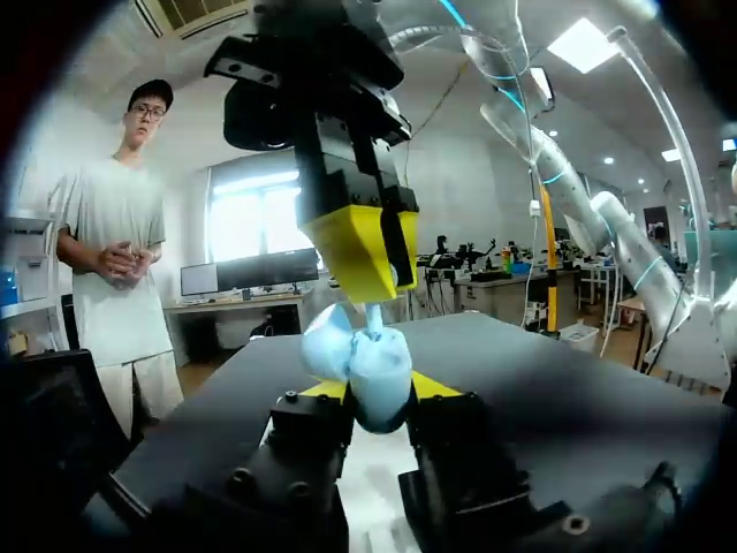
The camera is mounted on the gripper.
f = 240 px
Let me know how far beyond the pale-blue earbud at pixel (374, 319) the spot at pixel (518, 169) sits along the viewing direction.

277 cm.

Pick the farther one: the spot at pixel (257, 174) or the spot at pixel (204, 141).

The spot at pixel (257, 174).

Say the depth of the spot at pixel (227, 202).

255 cm.

What is the distance between the camera and the spot at pixel (240, 302)?

189 cm.

Is the spot at pixel (515, 286) less than 100 cm away from where the picture was taken?

No.

depth of the spot at pixel (245, 335)

245 cm.

